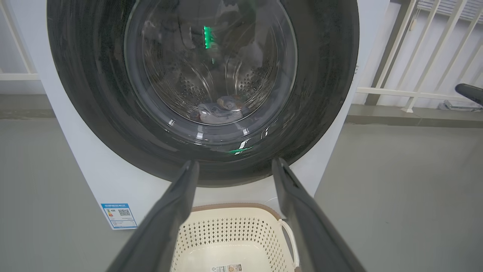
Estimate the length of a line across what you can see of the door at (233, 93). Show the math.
Actual span ≈ 46.0 cm
Opposite edges: (66, 93), (346, 93)
Apparent span = 346 - 66 = 280 px
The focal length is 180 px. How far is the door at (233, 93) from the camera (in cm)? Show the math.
Depth = focal length × actual span / apparent span = 180 × 46.0 / 280 = 29.6 cm
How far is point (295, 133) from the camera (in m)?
0.369
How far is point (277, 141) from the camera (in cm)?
38.0
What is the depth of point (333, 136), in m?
0.425
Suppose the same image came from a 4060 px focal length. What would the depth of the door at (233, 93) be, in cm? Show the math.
Depth = focal length × actual span / apparent span = 4060 × 46.0 / 280 = 667.0 cm
